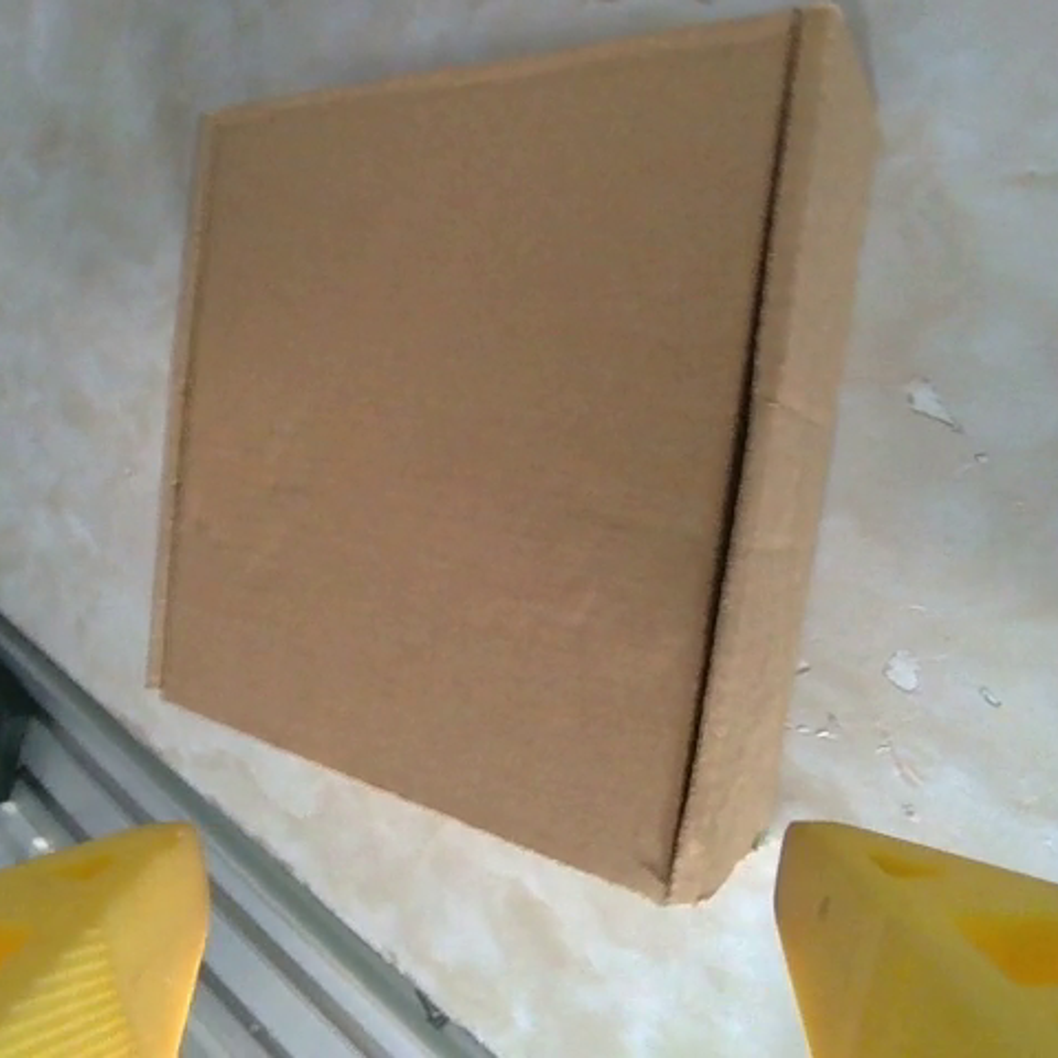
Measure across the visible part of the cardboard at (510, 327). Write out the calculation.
True span ≈ 14.8 cm
Opposite edges: (442, 810), (549, 57)
Span in pixels = √((549 − 442)² + (810 − 57)²) = 761 px
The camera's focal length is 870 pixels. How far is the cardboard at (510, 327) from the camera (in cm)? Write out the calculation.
Depth = focal length × true span / span in pixels = 870 × 14.8 / 761 = 16.9 cm
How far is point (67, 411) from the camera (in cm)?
34.0
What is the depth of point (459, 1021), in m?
0.239
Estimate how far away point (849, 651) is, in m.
0.182
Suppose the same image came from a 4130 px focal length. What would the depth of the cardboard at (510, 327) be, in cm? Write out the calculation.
Depth = focal length × true span / span in pixels = 4130 × 14.8 / 761 = 80.3 cm
